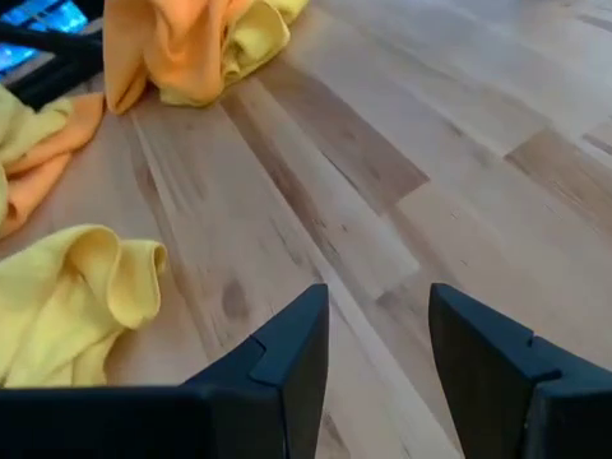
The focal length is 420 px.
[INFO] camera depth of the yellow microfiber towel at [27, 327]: 27.1 cm.
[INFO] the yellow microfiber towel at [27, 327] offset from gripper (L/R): Left: 22.0 cm.
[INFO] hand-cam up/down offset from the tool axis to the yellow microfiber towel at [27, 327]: Down: 9.9 cm.
